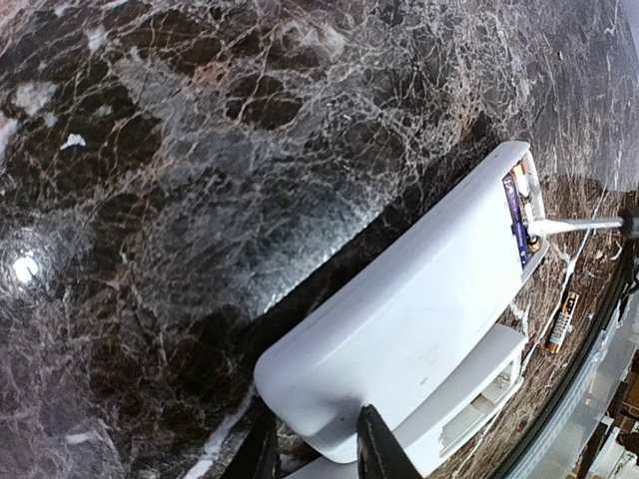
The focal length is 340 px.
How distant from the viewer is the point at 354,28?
0.089 meters

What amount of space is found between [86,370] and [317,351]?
0.202ft

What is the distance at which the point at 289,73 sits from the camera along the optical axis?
8.4 cm

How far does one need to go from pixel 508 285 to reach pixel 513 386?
2.48 inches

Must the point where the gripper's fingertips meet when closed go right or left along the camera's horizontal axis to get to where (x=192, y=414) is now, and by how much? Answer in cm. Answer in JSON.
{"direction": "left", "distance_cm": 3.7}

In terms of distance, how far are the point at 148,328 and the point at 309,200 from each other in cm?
5.5

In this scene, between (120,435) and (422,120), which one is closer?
(120,435)

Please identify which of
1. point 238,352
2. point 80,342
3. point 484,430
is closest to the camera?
point 80,342

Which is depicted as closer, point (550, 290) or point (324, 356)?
point (324, 356)

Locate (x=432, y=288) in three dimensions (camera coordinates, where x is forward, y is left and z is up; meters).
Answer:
(0.095, -0.036, -0.014)

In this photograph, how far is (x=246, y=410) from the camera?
0.312 ft

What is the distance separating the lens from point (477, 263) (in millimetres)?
104

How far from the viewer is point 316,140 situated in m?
0.091

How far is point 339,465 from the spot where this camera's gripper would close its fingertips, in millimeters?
25

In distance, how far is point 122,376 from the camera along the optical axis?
77 mm

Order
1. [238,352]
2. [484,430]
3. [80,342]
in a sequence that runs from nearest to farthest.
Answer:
1. [80,342]
2. [238,352]
3. [484,430]

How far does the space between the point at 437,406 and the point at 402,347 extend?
4.4cm

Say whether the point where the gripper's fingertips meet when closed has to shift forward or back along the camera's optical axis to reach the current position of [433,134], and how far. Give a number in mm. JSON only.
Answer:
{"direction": "forward", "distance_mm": 17}

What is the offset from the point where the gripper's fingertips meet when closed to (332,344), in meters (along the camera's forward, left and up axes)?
(-0.009, -0.003, 0.028)

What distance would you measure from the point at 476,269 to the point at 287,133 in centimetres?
7.4

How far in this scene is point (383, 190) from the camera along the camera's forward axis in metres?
0.104

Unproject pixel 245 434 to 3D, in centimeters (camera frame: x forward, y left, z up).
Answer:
(9.7, 2.1, -6.2)

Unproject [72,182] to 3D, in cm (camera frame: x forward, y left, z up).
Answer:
(6.5, 5.5, 1.3)

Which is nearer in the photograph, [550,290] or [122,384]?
[122,384]

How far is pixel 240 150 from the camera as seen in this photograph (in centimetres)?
8.2

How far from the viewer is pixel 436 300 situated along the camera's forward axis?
0.319ft
